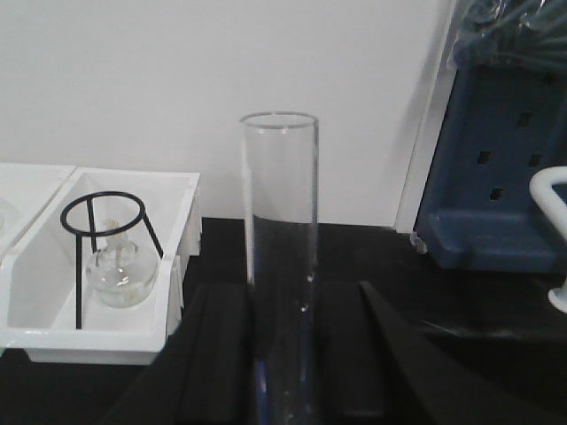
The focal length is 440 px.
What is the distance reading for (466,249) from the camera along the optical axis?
0.571 meters

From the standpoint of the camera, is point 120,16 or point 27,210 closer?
point 27,210

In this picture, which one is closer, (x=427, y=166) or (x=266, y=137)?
(x=266, y=137)

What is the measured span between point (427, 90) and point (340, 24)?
142mm

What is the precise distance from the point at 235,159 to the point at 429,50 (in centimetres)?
29.0

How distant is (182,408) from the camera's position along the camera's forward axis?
6.9 centimetres

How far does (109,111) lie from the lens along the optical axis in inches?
23.28

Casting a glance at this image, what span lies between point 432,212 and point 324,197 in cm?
15.5

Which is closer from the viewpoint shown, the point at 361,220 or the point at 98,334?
the point at 98,334

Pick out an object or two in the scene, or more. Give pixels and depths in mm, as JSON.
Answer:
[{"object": "small round flask", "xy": [114, 271], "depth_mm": 481}, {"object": "test tube", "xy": [280, 221], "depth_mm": 102}]

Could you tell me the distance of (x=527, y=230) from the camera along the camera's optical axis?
61.5 centimetres

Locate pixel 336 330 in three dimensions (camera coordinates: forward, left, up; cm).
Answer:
(9.3, -1.1, -2.8)

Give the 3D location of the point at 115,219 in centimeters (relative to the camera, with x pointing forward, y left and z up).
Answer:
(49.4, 18.9, -2.2)

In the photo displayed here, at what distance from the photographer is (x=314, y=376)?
9.8 centimetres

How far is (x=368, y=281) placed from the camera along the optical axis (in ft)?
1.906

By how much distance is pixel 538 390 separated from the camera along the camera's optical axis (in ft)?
1.813

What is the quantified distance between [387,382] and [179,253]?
404mm

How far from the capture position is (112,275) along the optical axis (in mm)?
479
